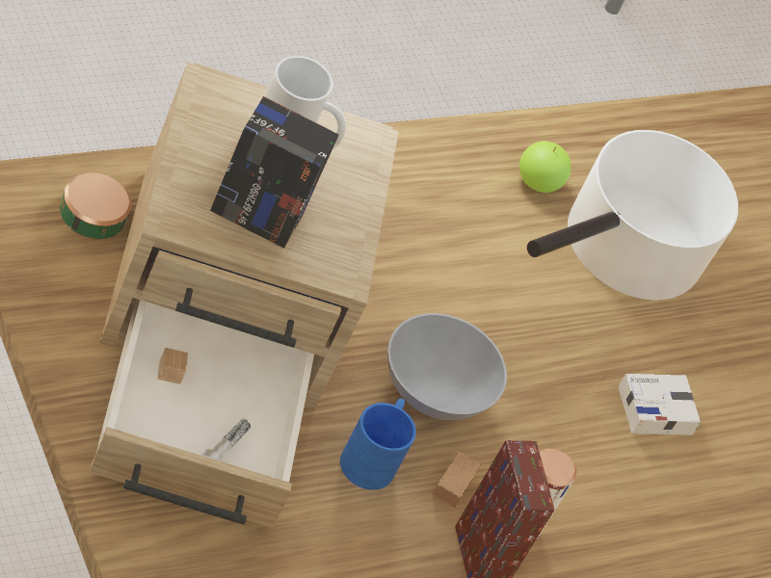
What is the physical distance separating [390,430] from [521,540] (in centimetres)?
23.8

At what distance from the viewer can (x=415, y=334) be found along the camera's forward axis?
353.9 cm

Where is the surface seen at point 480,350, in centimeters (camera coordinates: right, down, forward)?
(11.8, 7.6, 354.7)

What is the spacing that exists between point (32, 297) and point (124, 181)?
9.37 inches

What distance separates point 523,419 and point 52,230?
630mm

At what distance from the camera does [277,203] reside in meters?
3.268

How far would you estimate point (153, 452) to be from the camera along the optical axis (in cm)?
322.7

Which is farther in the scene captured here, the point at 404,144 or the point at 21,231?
the point at 404,144

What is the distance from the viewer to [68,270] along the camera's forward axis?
3.472 meters

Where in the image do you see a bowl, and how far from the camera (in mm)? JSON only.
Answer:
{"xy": [445, 366], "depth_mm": 3556}

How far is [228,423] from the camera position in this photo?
11.077 feet

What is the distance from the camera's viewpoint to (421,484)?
11.270 ft

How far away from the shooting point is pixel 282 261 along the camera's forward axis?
129.98 inches

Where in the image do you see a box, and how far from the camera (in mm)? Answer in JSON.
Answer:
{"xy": [658, 404], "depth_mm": 3595}

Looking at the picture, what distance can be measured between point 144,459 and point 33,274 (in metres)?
0.337

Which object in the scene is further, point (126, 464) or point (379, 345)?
point (379, 345)

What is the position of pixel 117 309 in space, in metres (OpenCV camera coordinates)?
(-0.318, 0.025, 3.368)

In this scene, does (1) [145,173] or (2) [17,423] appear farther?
(2) [17,423]

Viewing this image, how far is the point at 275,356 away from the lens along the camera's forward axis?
3462mm
